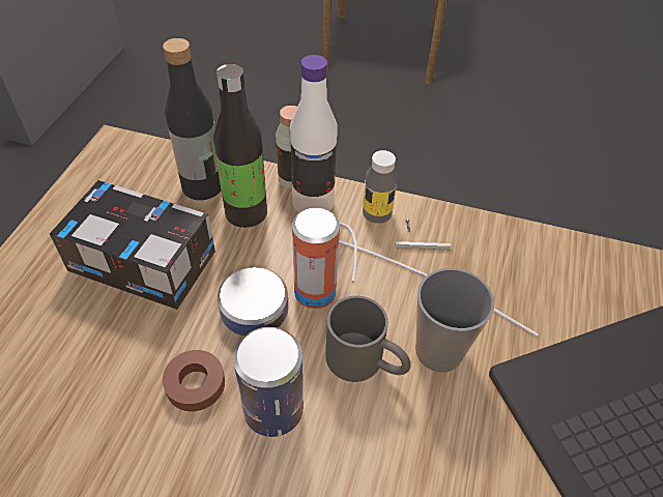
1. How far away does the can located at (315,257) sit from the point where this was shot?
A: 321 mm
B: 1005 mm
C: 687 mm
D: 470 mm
C: 687 mm
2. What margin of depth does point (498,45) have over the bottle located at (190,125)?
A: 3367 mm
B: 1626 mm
B: 1626 mm
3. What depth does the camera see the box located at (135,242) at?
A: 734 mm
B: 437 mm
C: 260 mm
A: 734 mm
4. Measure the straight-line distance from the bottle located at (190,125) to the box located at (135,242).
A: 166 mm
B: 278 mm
A: 166 mm
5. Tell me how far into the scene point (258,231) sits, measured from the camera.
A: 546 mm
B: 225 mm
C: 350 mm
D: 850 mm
D: 850 mm
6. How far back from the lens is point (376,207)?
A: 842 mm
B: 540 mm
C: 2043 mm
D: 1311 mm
A: 842 mm
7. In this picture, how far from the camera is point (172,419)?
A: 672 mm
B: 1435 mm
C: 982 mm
A: 672 mm
